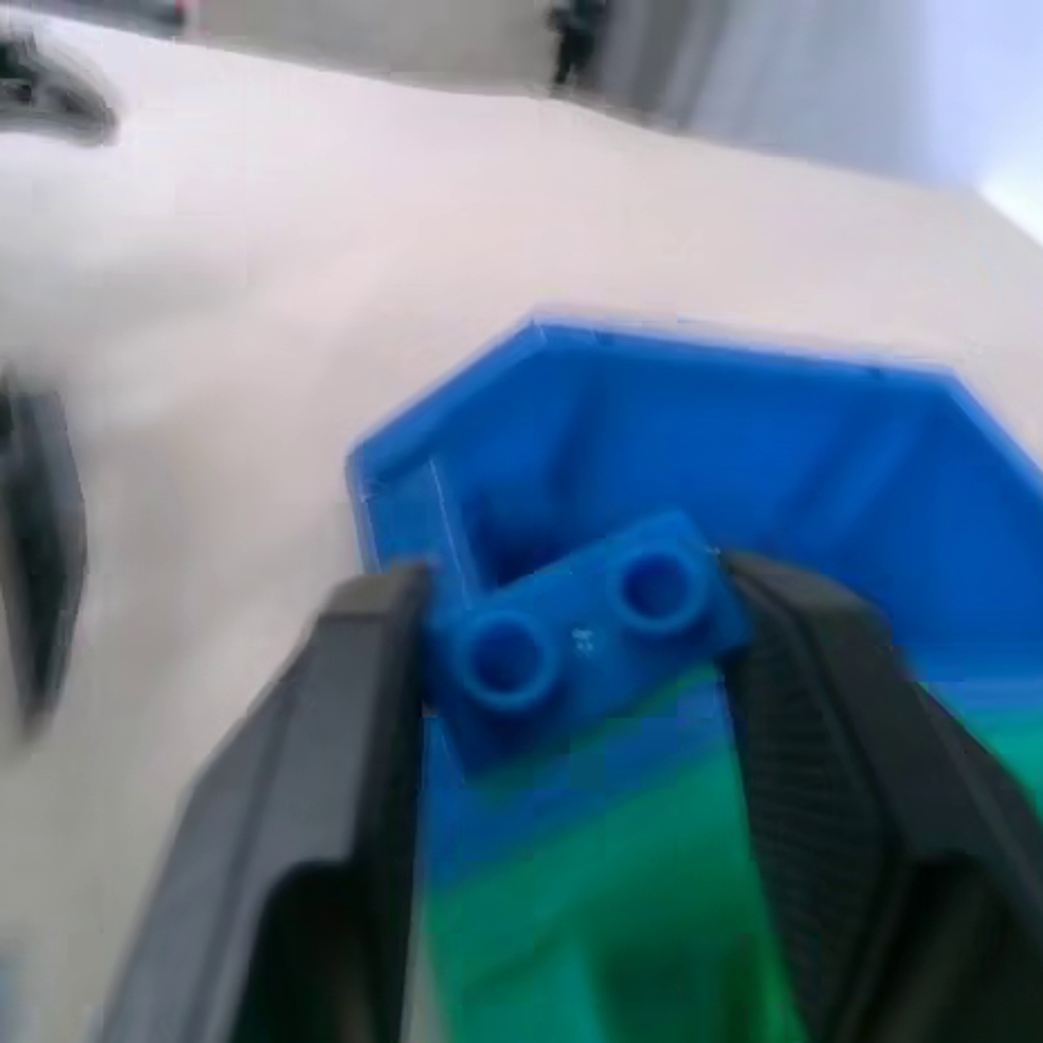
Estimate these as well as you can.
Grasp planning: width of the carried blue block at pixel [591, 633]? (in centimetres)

1.6 cm

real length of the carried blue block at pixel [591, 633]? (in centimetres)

3.1 cm

